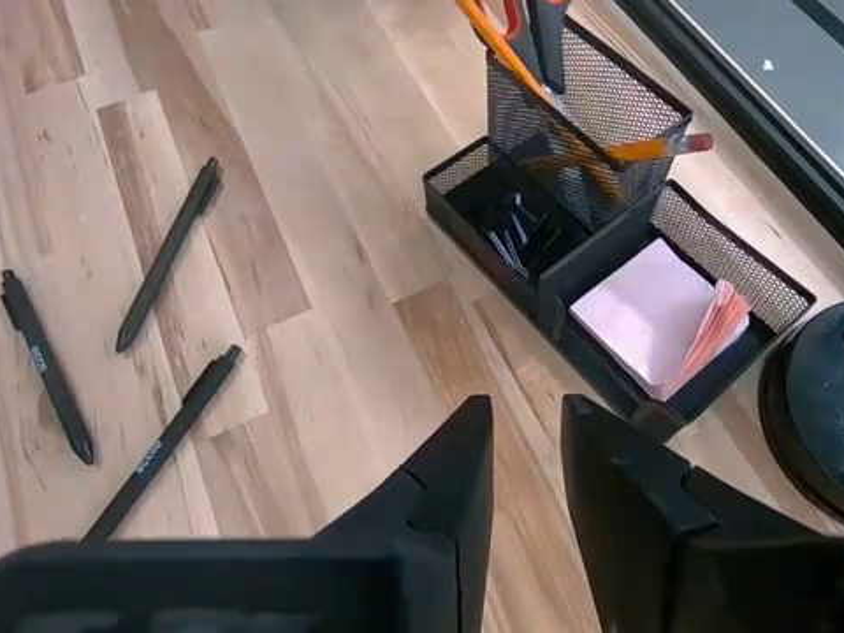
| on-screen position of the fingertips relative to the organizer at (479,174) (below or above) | below |
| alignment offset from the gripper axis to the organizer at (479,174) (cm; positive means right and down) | (-1.2, -1.3) |
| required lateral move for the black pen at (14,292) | left |
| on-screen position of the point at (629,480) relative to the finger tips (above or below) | below |
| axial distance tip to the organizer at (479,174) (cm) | 27.7 |
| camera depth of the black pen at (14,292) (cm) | 34.2 |
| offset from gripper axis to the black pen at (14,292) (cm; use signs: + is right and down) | (-29.2, 5.0) |
